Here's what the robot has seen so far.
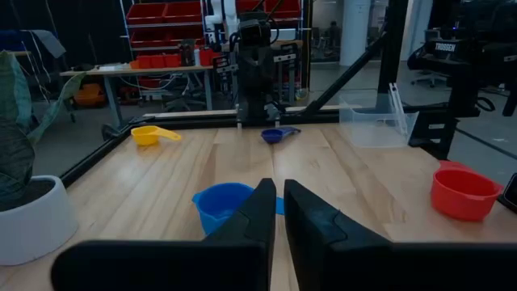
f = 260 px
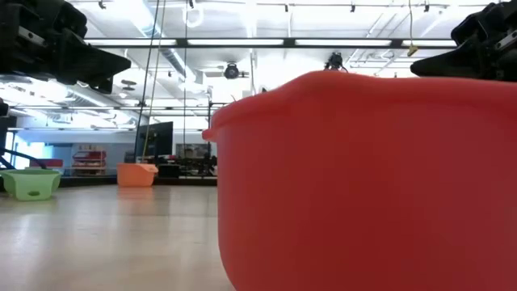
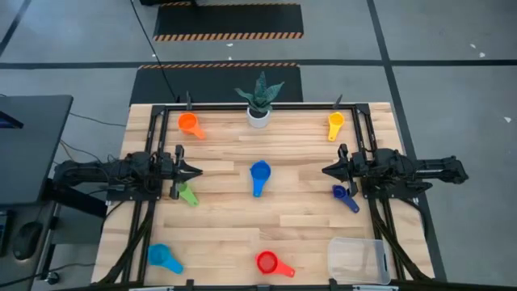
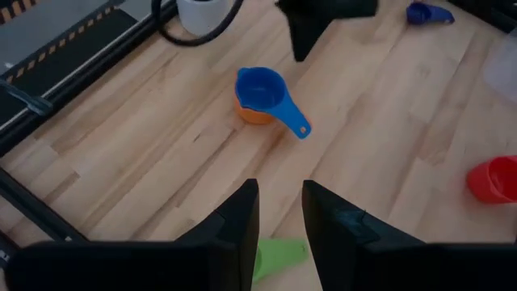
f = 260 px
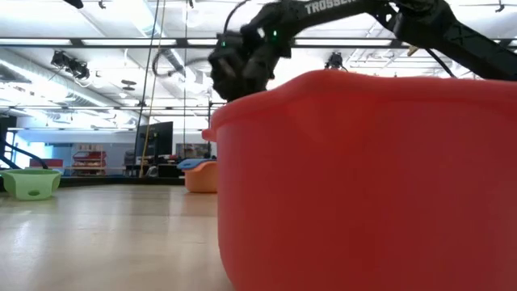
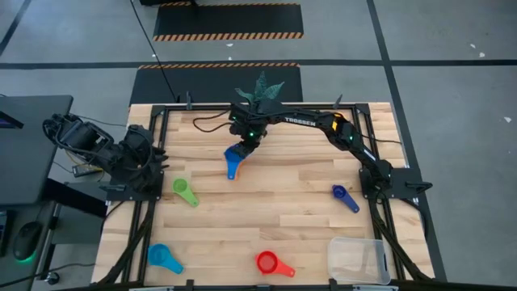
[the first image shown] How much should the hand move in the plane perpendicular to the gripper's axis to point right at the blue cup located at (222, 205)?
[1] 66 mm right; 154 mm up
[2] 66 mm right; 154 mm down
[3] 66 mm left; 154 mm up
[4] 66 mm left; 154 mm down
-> [4]
